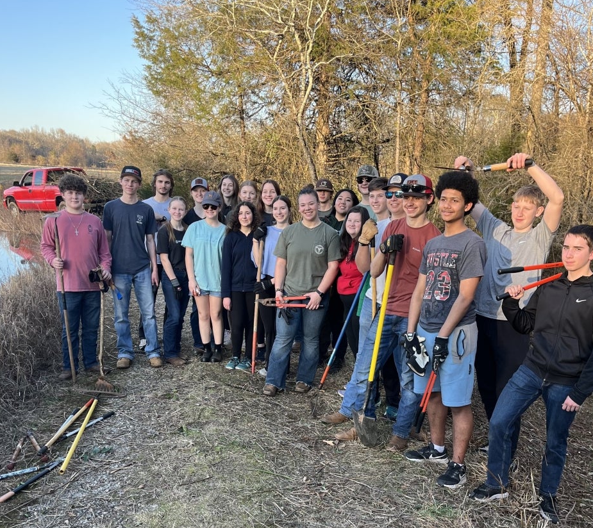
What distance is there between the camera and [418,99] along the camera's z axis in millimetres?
10291

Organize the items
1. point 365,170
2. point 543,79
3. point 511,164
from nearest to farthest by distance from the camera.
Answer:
1. point 511,164
2. point 365,170
3. point 543,79

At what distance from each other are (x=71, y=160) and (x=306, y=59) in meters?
28.0

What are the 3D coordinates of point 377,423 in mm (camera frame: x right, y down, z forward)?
(704, 1391, 3860)

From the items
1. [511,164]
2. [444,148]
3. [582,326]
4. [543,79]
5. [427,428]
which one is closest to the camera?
[582,326]

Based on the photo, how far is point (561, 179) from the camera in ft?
21.5

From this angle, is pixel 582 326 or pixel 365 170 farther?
pixel 365 170

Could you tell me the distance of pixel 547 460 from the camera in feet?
9.19

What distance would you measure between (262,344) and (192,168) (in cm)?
916

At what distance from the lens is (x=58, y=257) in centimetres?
454

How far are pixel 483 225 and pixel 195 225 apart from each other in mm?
3047

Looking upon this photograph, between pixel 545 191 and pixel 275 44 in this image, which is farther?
pixel 275 44

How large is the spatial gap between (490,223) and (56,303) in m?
5.19

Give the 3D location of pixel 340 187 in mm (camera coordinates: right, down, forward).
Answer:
(1152, -2025, 11559)

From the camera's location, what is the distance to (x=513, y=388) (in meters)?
2.80

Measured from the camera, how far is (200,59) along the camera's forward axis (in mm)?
12247

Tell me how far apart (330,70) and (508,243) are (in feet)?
29.1

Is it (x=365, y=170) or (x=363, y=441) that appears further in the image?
(x=365, y=170)

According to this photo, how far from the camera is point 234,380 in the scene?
4.72 meters

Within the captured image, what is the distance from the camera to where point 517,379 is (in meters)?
2.80

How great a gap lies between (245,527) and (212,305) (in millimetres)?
2628

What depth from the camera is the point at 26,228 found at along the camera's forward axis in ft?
36.4

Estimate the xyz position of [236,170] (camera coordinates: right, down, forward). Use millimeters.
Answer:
(-1719, -2697, 12689)
